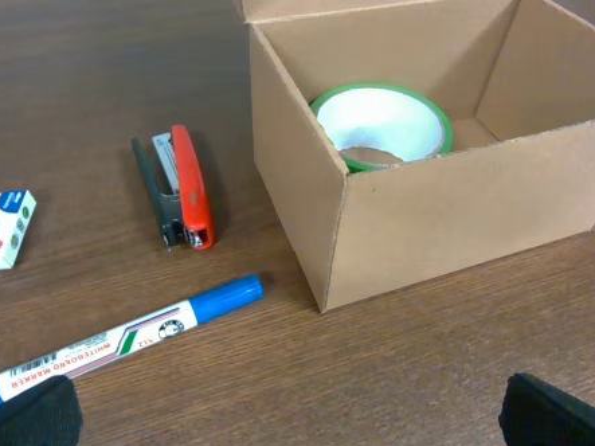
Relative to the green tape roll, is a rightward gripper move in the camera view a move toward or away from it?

toward

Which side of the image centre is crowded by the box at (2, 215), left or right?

left

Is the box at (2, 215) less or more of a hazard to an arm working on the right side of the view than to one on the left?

less

